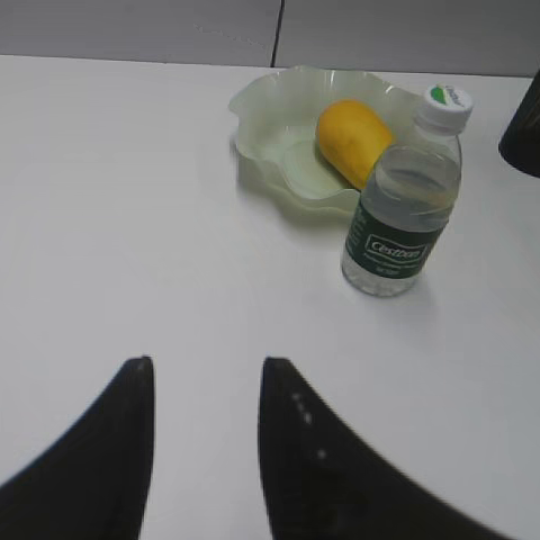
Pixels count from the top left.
If the white cap near (x=444, y=106) and the bottle near (x=410, y=194) were moved into a crowded drawer, which would need the smaller clear patch, the white cap near (x=444, y=106) or the bottle near (x=410, y=194)?
the white cap
In top-left-origin pixel coordinates, is the y of the bottle near (x=410, y=194) minus the y of the white cap near (x=444, y=106) negative or positive?
positive
Held up at the same distance, which would hide a smaller area of the wall behind it, the bottle near (x=410, y=194) or the white cap near (x=444, y=106)?
the white cap
